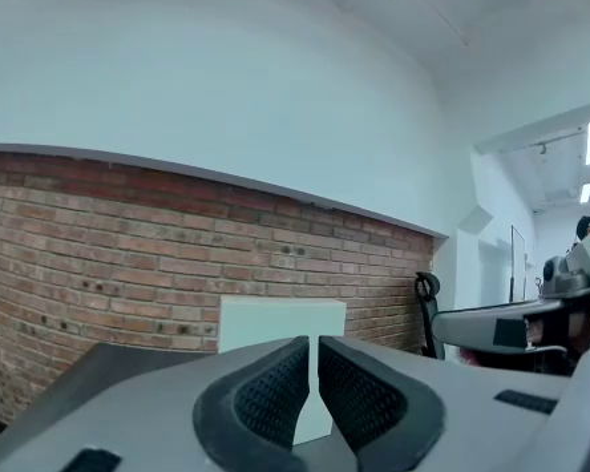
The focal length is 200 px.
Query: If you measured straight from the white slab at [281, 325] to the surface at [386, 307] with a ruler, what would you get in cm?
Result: 95.4 centimeters
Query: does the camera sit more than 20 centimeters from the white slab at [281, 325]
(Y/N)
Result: Y
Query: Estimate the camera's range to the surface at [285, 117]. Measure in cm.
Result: 76.9 centimeters
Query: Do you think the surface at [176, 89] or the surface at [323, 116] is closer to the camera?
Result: the surface at [176, 89]
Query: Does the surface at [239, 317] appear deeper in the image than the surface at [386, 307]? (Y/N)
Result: N
